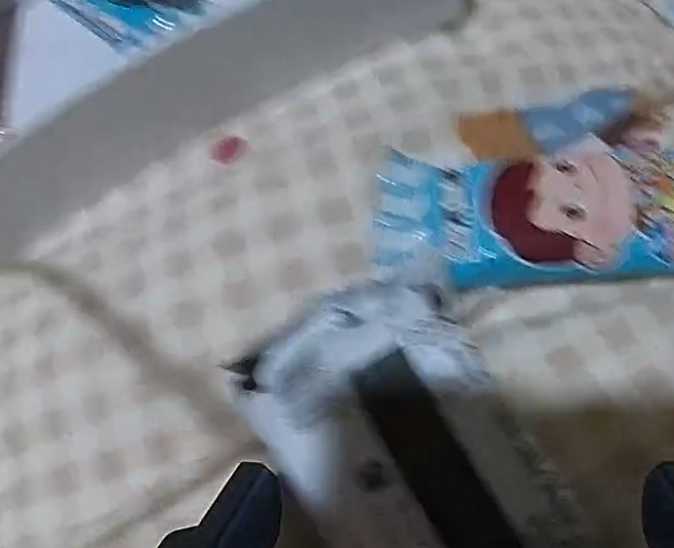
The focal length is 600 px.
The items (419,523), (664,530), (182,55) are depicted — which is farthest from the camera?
(182,55)

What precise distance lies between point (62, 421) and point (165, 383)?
31 millimetres

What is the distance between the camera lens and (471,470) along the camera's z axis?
11.1 cm

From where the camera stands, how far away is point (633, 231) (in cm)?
13.5

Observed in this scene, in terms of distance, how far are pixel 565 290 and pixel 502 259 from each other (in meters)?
0.017

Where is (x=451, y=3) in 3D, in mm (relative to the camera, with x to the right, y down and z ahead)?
(34, -90, 183)

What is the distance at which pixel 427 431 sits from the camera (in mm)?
116

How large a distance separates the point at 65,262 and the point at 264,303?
6.9cm

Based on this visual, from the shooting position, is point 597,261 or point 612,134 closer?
point 597,261

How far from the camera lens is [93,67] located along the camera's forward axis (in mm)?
232

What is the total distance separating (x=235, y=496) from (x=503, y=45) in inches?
6.42

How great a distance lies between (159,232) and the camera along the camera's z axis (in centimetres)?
16.7

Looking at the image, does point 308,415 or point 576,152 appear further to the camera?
point 576,152

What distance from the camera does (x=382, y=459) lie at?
115 mm

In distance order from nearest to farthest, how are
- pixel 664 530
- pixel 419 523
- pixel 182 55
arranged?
pixel 664 530
pixel 419 523
pixel 182 55

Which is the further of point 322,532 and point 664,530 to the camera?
point 322,532

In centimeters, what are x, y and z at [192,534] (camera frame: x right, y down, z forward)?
(-2.5, 4.1, 8.8)

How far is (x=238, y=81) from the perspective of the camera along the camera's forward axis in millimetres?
174

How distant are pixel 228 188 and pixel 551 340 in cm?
9.9

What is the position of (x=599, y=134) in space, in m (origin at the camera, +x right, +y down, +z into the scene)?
(0.075, -0.043, 0.161)

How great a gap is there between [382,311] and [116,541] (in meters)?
0.081

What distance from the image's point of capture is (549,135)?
6.59 inches

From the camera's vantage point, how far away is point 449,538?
10.5cm
